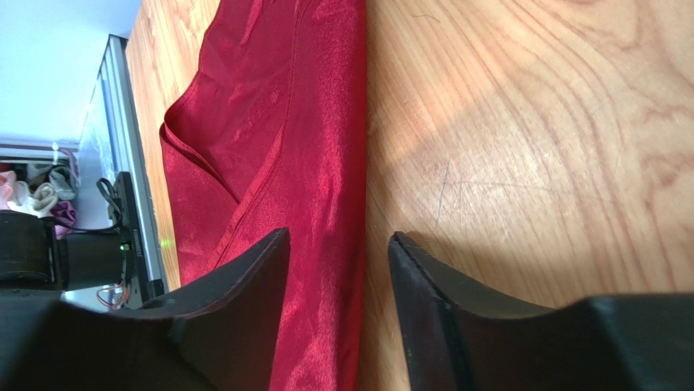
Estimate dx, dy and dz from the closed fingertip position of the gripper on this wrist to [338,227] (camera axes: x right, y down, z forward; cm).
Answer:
(-0.1, -0.3, 0.4)

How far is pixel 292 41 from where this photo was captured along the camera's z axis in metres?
0.19

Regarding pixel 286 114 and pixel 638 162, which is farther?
pixel 286 114

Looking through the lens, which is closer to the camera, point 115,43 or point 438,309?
point 438,309

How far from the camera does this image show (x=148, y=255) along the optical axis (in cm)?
38.8

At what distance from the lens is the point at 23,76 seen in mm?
512

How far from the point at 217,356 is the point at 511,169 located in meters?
0.10

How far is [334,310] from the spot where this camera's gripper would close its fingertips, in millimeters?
35

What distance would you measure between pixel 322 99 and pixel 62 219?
2.377 ft

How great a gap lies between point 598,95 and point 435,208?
0.06 m

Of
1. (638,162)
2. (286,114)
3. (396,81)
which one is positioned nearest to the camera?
(638,162)

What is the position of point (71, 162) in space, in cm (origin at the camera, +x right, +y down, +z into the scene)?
(-51.0, -6.1, 65.0)

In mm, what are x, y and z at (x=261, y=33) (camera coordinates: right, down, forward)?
(-52, -102, 222)

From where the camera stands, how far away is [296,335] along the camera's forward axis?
0.604 feet

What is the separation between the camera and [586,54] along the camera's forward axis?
10.3cm

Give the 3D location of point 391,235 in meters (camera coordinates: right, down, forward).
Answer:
(0.022, 0.018, 0.154)

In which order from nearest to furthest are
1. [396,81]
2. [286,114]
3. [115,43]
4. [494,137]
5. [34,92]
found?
[494,137]
[396,81]
[286,114]
[115,43]
[34,92]

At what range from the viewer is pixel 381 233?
15.9 cm

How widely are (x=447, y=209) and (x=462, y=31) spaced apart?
6.7 cm

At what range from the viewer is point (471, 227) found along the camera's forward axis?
0.13 m

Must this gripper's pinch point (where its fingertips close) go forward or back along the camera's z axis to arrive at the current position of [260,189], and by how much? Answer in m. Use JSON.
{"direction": "forward", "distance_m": 0.066}

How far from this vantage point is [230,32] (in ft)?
0.82

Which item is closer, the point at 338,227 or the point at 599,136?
the point at 599,136

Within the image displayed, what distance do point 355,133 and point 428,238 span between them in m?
0.06

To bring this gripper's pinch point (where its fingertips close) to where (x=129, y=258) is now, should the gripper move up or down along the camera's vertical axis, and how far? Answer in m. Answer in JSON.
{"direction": "down", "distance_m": 0.055}

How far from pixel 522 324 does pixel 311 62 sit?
0.15 metres

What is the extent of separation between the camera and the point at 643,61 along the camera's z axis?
94mm
